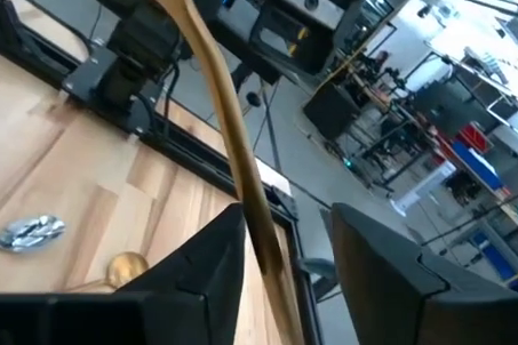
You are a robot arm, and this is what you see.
I'm aiming for the silver spoon: left or right from here?

left

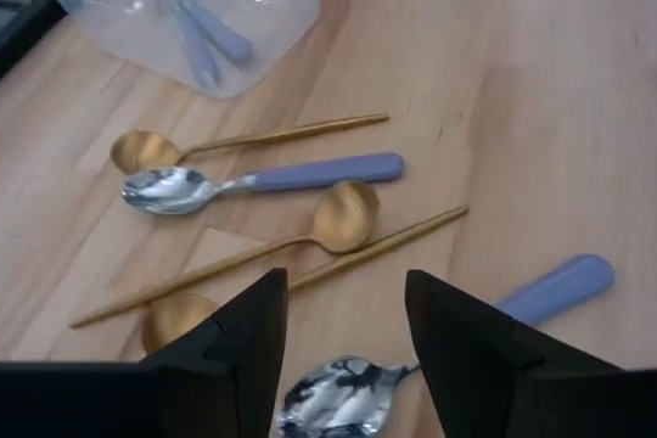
I'm aiming for the pale blue handle @ <579, 279>: left or right from here?

right

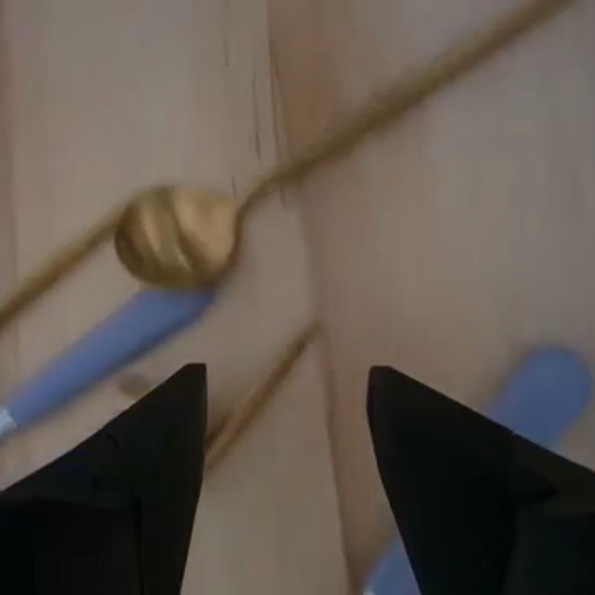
I'm aiming for the gold spoon @ <180, 223>: left or right from here?

left

